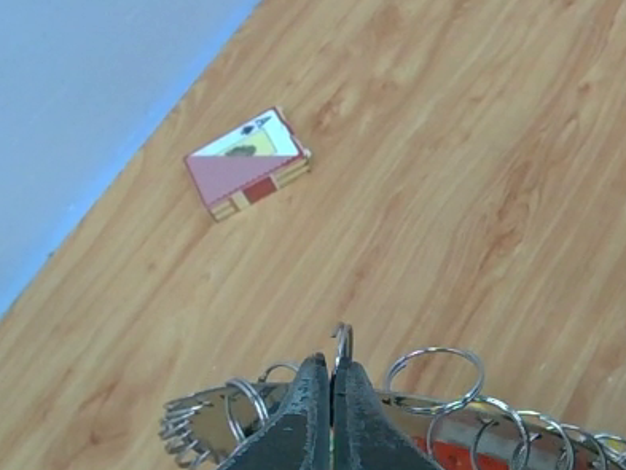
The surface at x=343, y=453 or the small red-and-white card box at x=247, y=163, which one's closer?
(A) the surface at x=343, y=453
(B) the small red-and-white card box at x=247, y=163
A

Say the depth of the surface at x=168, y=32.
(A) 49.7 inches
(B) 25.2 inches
B

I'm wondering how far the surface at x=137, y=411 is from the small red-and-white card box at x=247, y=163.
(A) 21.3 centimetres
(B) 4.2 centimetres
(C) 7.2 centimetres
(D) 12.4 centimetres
A

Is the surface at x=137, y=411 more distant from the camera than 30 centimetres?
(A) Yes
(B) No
A

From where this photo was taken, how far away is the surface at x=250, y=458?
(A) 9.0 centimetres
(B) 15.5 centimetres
A

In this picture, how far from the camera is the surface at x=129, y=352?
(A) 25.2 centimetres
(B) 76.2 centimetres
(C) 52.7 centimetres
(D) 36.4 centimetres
C

